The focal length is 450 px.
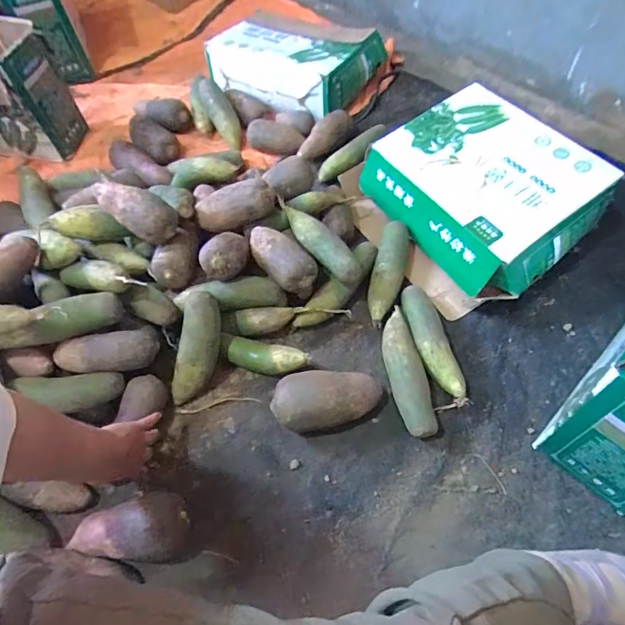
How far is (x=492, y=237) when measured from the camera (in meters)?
0.727

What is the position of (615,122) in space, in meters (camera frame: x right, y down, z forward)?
(0.621, -0.389, 0.924)

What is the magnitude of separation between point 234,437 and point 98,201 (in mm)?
433

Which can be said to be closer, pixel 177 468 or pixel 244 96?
pixel 177 468

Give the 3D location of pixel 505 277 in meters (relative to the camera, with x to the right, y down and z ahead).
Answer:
(0.313, -0.057, 0.734)

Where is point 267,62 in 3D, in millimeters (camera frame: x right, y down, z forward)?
(-102, -565, 1012)

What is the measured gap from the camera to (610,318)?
752 millimetres

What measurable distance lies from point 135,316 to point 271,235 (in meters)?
0.259

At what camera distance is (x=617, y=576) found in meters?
0.544

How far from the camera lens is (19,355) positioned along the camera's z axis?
0.676m

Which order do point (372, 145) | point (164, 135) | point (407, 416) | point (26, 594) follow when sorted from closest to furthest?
point (26, 594), point (407, 416), point (372, 145), point (164, 135)

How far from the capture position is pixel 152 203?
70.3 cm

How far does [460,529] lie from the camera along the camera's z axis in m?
0.629

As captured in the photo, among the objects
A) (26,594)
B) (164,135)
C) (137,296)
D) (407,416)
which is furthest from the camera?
(164,135)

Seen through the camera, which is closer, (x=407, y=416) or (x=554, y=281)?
(x=407, y=416)

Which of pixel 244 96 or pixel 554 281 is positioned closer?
pixel 554 281

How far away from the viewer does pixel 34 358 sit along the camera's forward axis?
685 millimetres

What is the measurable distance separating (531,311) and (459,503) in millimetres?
345

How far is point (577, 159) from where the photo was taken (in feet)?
2.448

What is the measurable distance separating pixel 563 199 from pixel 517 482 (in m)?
0.441

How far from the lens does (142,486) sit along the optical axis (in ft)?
2.247

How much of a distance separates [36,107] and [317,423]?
84.5 cm

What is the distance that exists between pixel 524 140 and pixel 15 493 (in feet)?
3.138
